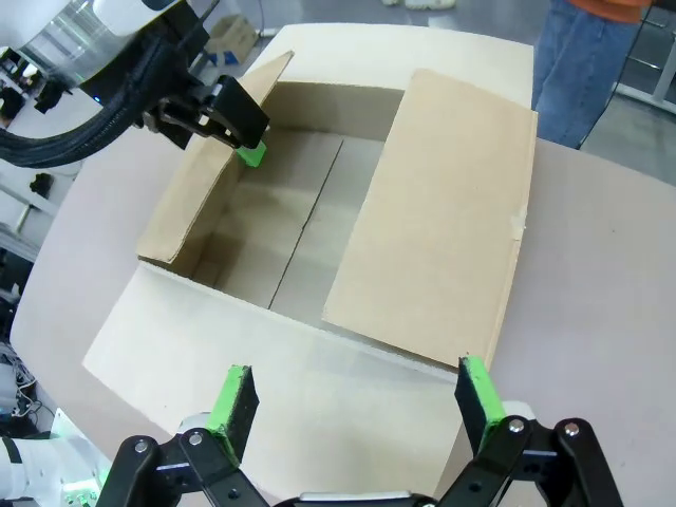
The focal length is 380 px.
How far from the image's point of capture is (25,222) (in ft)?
6.849

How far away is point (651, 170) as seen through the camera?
1.108 meters

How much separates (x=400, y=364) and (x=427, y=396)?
30 millimetres

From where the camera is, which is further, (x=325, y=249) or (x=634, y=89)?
(x=634, y=89)

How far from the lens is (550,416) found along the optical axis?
0.304 m

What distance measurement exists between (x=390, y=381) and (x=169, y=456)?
195mm

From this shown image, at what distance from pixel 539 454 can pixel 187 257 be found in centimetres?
43.5

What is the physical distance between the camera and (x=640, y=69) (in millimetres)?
1261

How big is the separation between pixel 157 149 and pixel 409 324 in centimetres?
53.3

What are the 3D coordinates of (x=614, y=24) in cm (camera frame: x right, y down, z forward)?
(56.9, -48.7, 52.5)

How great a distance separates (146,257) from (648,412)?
53.2 cm

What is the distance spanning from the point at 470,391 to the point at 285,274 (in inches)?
12.96

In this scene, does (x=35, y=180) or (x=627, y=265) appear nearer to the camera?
(x=627, y=265)

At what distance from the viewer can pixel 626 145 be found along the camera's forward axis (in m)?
1.171

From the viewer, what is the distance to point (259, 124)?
0.273 metres

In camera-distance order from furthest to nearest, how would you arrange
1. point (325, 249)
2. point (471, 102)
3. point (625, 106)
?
1. point (625, 106)
2. point (325, 249)
3. point (471, 102)

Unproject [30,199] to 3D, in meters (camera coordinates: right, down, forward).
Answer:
(-1.933, -0.387, 1.816)

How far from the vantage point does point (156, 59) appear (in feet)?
0.572

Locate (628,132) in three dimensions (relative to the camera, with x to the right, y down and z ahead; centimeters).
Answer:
(119.6, -52.8, 118.3)

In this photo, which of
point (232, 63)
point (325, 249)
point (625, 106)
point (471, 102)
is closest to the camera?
point (471, 102)

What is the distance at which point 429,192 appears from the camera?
278 mm

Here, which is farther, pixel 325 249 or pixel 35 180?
pixel 35 180

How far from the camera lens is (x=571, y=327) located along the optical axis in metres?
0.327
